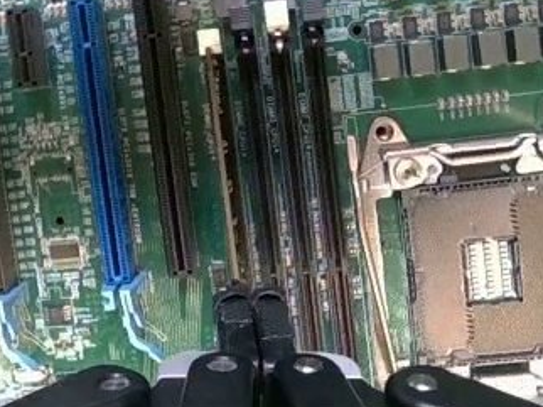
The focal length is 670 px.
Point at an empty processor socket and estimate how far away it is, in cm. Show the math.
Position in the image: (484, 252)
Edge pixels: (484, 183), (499, 360)
Size in the image = √((499 − 484)² + (360 − 183)²) = 178 px
Actual size ≈ 5.6 cm
Distance from the camera = focal length × actual size ÷ size in the image = 670 × 5.6 ÷ 178 = 21.1 cm
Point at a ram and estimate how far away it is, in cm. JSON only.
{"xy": [223, 157], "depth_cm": 20.7}
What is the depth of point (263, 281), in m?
0.212
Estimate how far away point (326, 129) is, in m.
0.204
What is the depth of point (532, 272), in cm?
20.5
